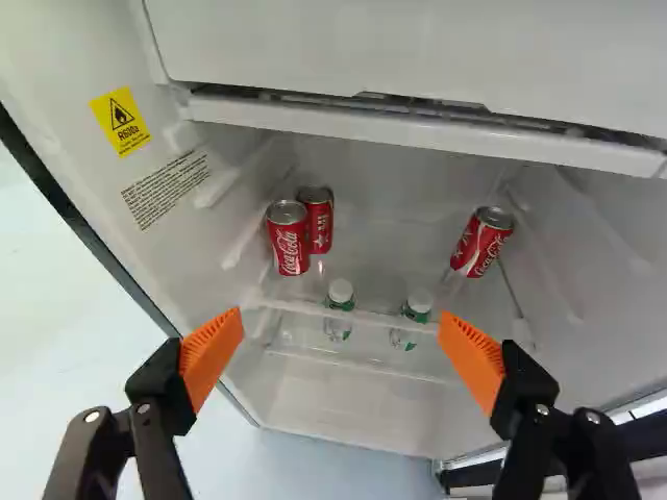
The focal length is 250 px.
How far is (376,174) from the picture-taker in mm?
477

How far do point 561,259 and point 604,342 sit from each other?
103 mm

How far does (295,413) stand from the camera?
576 millimetres

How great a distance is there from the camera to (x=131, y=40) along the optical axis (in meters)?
0.141

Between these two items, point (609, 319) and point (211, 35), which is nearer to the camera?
point (211, 35)

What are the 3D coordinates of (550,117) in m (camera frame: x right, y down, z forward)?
(0.127, -0.088, 0.148)

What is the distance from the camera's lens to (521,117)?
16.3cm

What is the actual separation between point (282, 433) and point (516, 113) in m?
0.687

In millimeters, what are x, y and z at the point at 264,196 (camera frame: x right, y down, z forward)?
(-114, -93, 357)

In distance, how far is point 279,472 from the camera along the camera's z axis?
0.517m

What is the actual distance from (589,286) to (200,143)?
407 mm

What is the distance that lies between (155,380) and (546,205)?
43.7 centimetres

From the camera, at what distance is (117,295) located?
2.535ft

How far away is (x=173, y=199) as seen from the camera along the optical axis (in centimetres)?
19.8

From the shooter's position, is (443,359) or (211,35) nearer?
(211,35)

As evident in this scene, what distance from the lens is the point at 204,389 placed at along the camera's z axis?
0.426 feet

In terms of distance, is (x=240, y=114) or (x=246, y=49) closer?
(x=246, y=49)

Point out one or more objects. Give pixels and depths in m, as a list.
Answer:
- cans (289,250): 0.343 m
